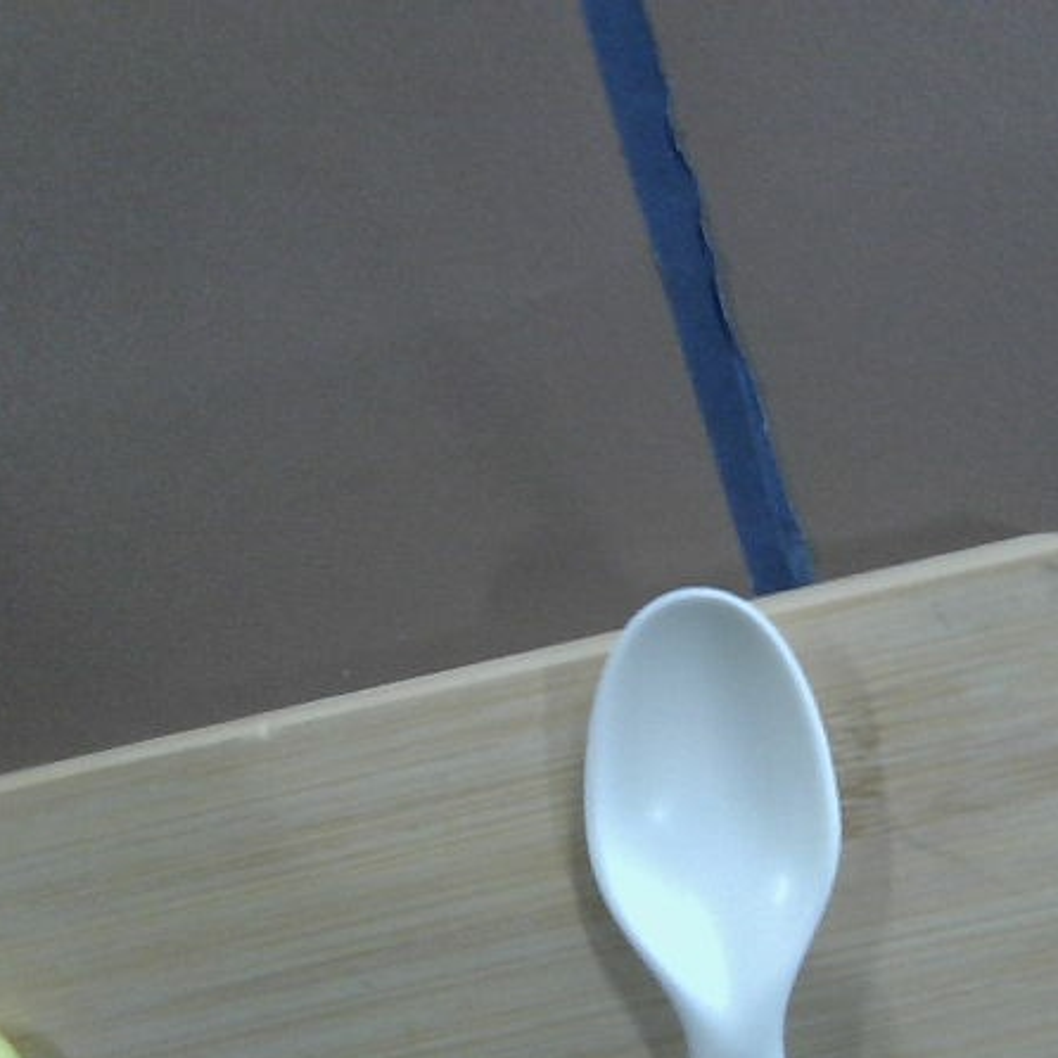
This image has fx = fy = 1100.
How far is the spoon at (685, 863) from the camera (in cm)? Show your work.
Physical span: about 3.2 cm
Opposite edges: (591, 863), (838, 863)
Span in pixels = 838 - 591 = 247 px
Distance = focal length * physical span / span in pixels = 1100 * 3.2 / 247 = 14.3 cm
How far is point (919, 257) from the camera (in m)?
0.171
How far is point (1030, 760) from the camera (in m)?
0.153
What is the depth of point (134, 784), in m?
0.156
